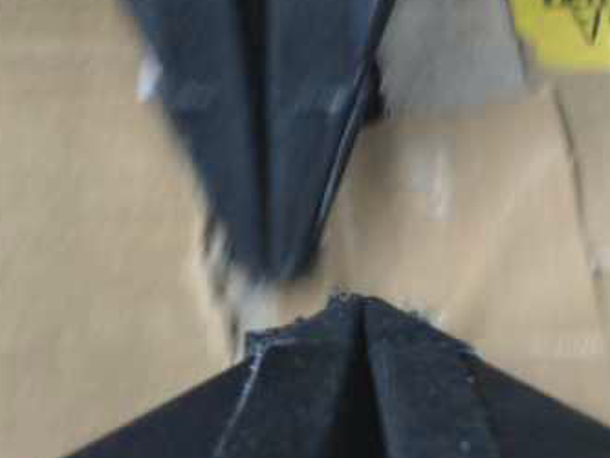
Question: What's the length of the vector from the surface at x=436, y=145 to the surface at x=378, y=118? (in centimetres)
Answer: 1.0

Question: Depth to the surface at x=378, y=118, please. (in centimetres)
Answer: 18.5

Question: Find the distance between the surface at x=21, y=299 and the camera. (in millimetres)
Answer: 170

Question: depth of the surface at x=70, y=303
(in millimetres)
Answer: 169

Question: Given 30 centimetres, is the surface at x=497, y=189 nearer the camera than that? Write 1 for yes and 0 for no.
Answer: 1

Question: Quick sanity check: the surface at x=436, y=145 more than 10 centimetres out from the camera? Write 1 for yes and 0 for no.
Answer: 1

